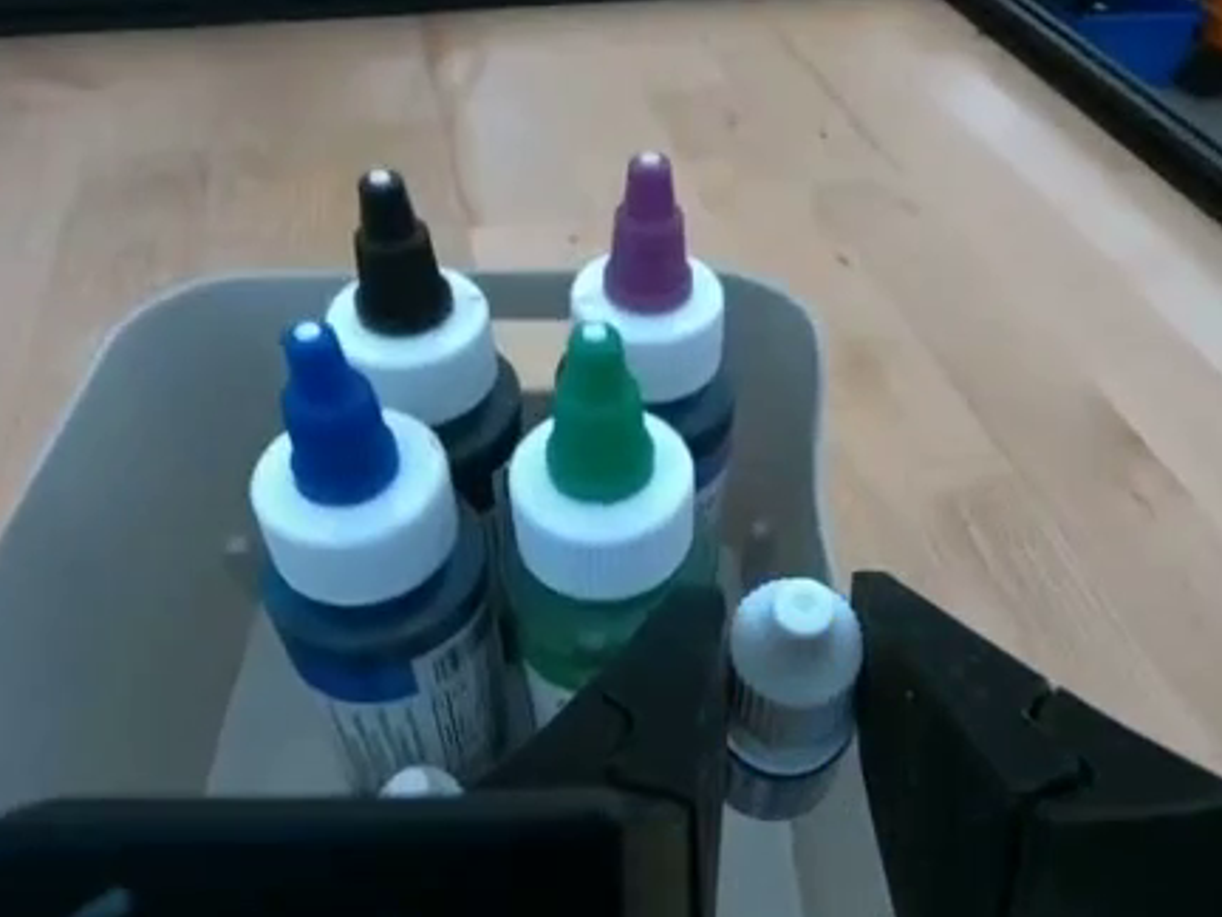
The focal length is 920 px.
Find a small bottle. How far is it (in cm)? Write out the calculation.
Position in the image: (374, 592)
Edges: (267, 567), (486, 537)
Span in the image = √((486 − 267)² + (567 − 537)²) = 221 px
Physical span ≈ 3.2 cm
Depth = focal length × physical span ÷ span in the image = 920 × 3.2 ÷ 221 = 13.3 cm
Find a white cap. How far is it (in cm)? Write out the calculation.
Position in the image: (796, 635)
Edges: (796, 578), (796, 774)
Span in the image = 774 − 578 = 196 px
Physical span ≈ 2.1 cm
Depth = focal length × physical span ÷ span in the image = 920 × 2.1 ÷ 196 = 9.9 cm
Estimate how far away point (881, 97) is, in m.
0.44
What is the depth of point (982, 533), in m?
0.26
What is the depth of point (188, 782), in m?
0.19
